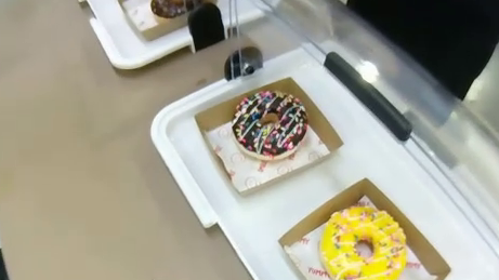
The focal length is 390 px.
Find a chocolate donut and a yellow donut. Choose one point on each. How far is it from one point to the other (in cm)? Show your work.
Chocolate donut: at (270, 121), depth ~ 48.9 cm
Yellow donut: at (353, 226), depth ~ 40.1 cm
Difference across the image ~ 15.1 cm
Depth difference = 48.9 - 40.1 = 8.8 cm
Distance = sqrt(difference across the image**2 + depth difference**2) = sqrt(15.1**2 + 8.8**2) = 17.5 cm
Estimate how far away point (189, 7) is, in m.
0.600
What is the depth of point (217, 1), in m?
0.604
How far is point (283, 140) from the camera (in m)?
0.456
